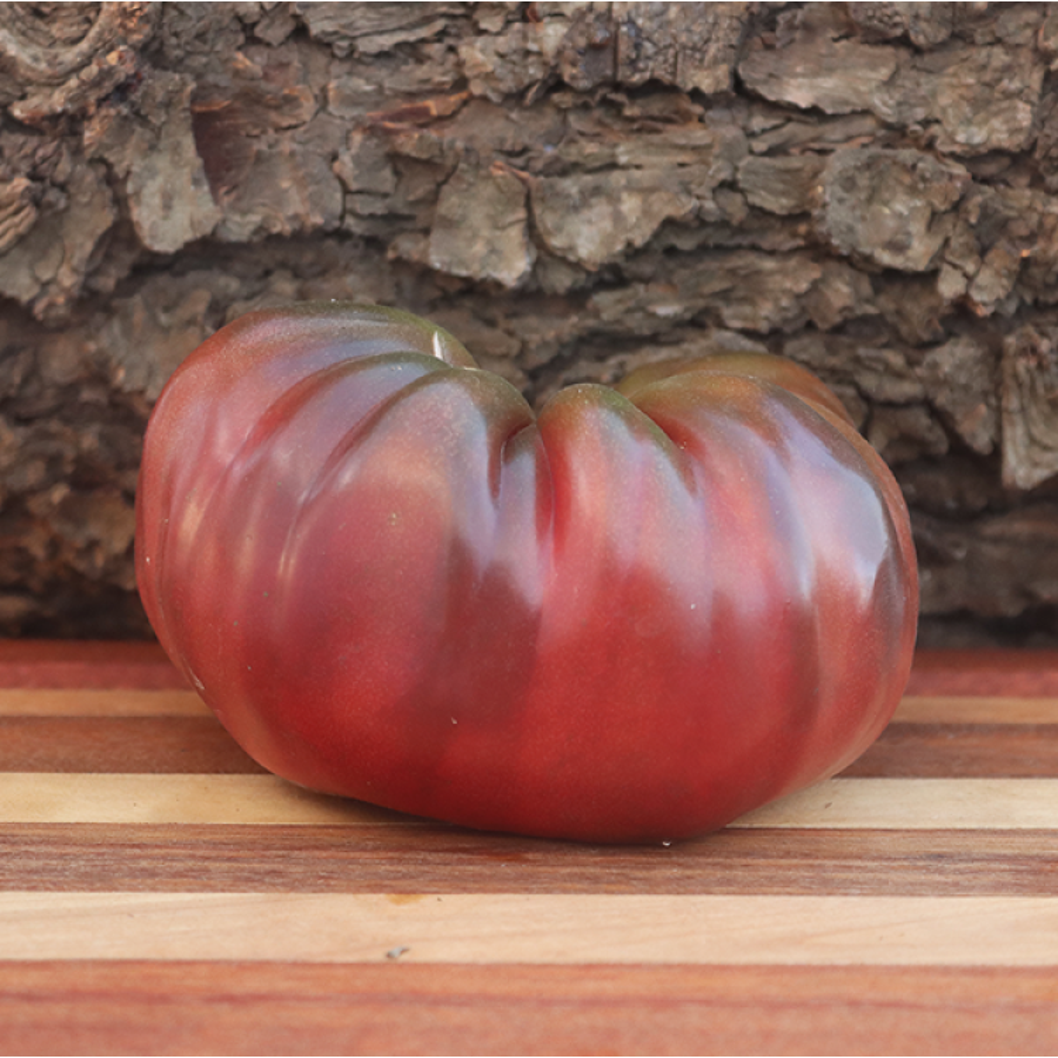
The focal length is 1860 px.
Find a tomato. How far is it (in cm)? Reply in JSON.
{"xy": [521, 574], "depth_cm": 27.4}
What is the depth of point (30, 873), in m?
0.27
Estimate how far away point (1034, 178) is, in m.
0.35
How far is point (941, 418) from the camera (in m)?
0.37
